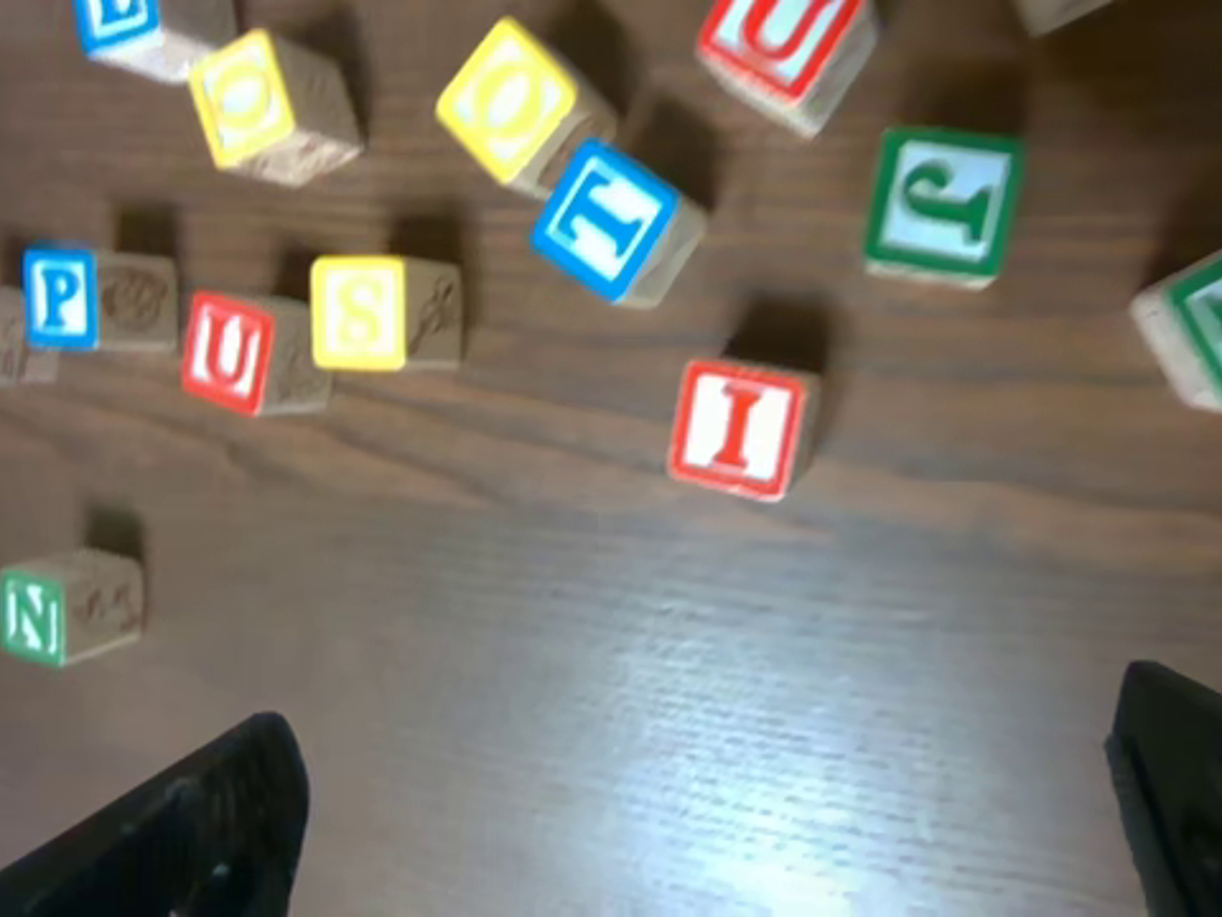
**Were the yellow-topped cube seen at column 520, row 110 swapped with the wooden cube seen at column 67, row 594, would the yellow-topped cube seen at column 520, row 110 move toward the right side of the frame?**
No.

**If the block seen at column 266, row 87 is handed over to where the yellow-topped cube seen at column 520, row 110 sits, which way does it travel in the image, right or left?**
Right.

**From the camera, which is not to the left of the other, the wooden cube seen at column 67, row 594 or the block seen at column 266, row 87?**
The block.

**After turning the picture upside down, would the yellow-topped cube seen at column 520, row 110 end up nearer the bottom edge than the wooden cube seen at column 67, row 594?**
Yes.

